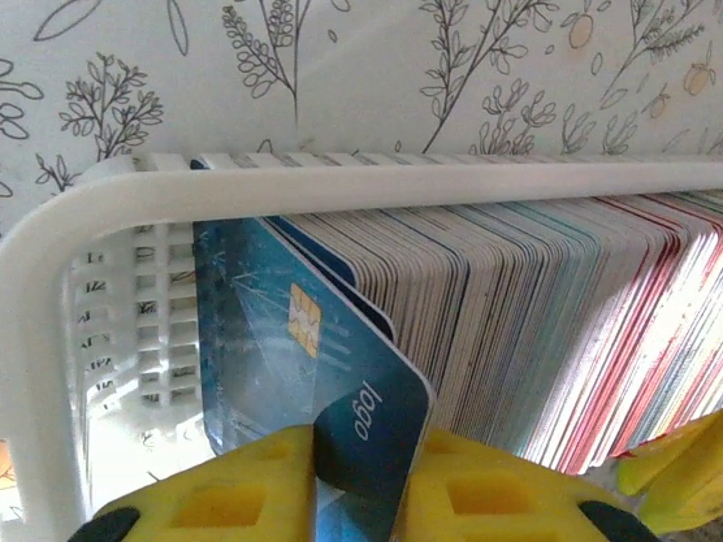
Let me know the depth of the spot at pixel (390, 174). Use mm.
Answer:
roughly 90 mm
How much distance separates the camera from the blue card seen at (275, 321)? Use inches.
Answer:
roughly 3.6 in
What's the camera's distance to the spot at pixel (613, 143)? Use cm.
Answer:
roughly 17.6 cm
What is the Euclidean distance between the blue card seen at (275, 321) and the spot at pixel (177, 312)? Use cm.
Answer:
roughly 4.4 cm
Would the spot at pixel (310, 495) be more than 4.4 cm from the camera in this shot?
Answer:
yep
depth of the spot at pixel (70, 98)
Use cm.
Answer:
roughly 9.2 cm
